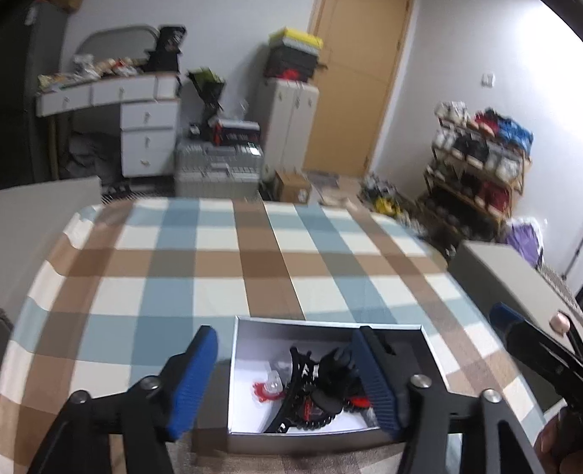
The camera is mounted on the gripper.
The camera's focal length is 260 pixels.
Is it more than 0.8 m from the camera to pixel <473, 151>? (Y/N)
Y
From the camera, how far is pixel <195, 51>?
about 1.44 m
Estimate depth: pixel <265, 56>.
about 1.64 m
Camera-to-pixel <234, 157> range?
about 1.32 m
Q: distance between pixel <265, 56> and pixel <234, 157>?
about 1.01 m
Quick one: depth of pixel <407, 319>?
about 0.33 m
Give the depth of pixel <407, 109> relative to the camera.
about 2.02 m
Pixel <473, 393> is how far from the camera?
about 0.23 m
